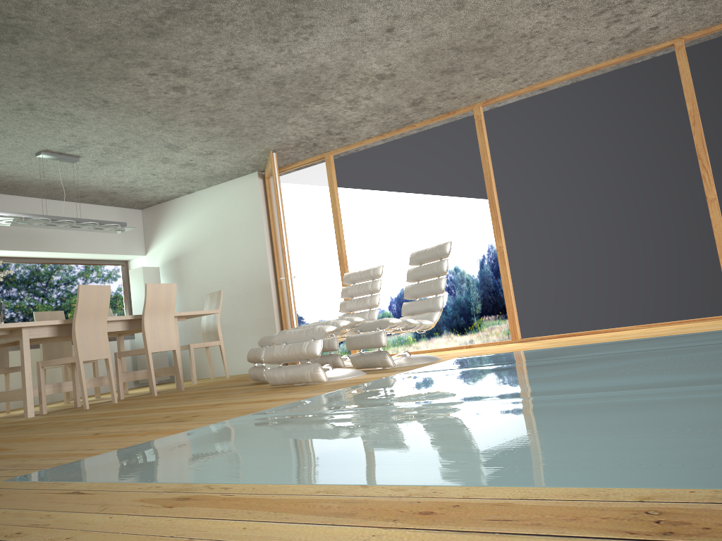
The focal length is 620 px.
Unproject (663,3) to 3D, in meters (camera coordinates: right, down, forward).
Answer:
(2.30, -1.88, 4.75)

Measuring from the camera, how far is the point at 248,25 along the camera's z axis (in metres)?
4.21

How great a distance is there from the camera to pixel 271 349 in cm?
448

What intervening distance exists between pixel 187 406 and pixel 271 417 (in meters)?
1.42

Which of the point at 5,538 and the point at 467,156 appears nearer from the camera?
the point at 5,538

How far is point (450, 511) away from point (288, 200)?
23530 mm

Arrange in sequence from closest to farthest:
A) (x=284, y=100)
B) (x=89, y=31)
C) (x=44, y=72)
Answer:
(x=89, y=31)
(x=44, y=72)
(x=284, y=100)

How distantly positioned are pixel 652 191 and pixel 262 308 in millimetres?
4494

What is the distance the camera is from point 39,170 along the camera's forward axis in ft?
21.6

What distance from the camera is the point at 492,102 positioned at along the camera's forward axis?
6324 millimetres

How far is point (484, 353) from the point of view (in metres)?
5.18

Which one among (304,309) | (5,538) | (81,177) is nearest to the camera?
(5,538)

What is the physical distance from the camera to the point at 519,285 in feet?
20.1

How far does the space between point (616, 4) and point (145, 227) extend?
6.64 meters

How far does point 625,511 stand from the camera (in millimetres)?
905

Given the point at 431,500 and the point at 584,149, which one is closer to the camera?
the point at 431,500

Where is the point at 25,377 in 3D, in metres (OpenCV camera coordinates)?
(-2.70, 1.01, 5.02)

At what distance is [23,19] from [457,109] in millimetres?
4080

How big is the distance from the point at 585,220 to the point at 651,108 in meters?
1.13

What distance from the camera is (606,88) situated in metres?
5.75

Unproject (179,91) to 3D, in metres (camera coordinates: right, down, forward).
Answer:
(-1.48, -1.31, 5.11)

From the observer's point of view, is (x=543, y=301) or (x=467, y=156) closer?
(x=543, y=301)

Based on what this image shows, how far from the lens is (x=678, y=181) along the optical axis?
5409mm
